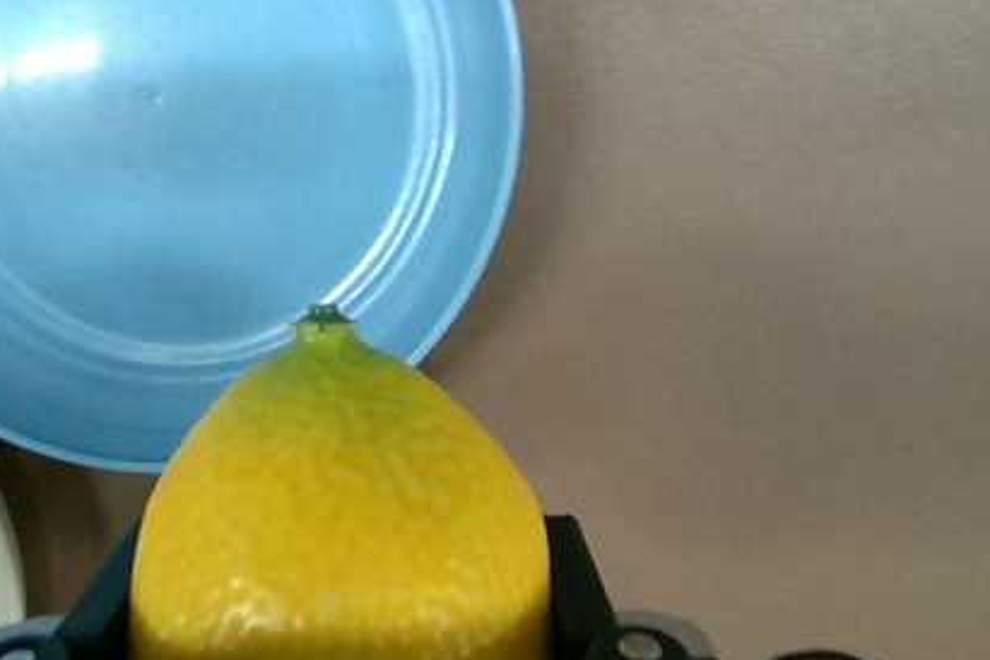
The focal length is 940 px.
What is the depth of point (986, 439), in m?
0.255
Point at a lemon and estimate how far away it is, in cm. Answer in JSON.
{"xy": [340, 598], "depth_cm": 10.3}
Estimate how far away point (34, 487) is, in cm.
28.4
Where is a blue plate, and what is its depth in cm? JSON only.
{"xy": [140, 37], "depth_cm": 25.4}
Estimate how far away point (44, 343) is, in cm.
26.3
